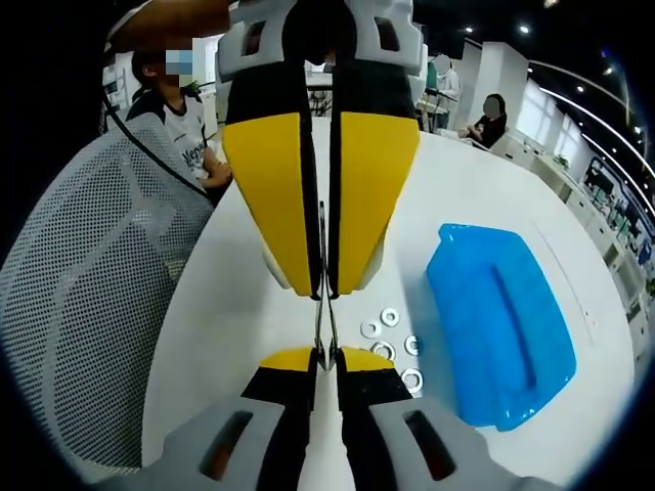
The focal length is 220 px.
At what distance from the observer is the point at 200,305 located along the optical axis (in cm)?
15.2

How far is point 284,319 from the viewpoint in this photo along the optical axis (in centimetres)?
15.4

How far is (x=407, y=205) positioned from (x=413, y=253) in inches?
3.48

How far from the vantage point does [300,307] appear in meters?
0.162

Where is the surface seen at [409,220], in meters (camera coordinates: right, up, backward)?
(0.097, 0.036, -0.250)

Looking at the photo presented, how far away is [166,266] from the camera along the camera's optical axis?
17.9cm

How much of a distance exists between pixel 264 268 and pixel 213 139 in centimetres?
331.1

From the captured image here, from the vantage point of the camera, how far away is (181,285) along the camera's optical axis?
161mm

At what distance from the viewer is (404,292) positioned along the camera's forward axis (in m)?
0.178

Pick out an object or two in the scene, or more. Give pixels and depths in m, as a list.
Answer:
- container (507, 317): 0.157 m

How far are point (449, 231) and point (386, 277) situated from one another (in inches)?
2.74

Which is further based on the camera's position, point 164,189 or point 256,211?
point 164,189

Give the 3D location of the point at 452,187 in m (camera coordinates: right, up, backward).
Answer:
(0.219, 0.112, -0.331)

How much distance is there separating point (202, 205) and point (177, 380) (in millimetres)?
197

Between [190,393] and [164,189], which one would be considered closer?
[190,393]

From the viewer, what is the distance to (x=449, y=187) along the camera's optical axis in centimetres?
32.8

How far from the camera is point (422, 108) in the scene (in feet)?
5.428

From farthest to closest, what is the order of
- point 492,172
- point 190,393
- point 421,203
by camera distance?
point 492,172, point 421,203, point 190,393
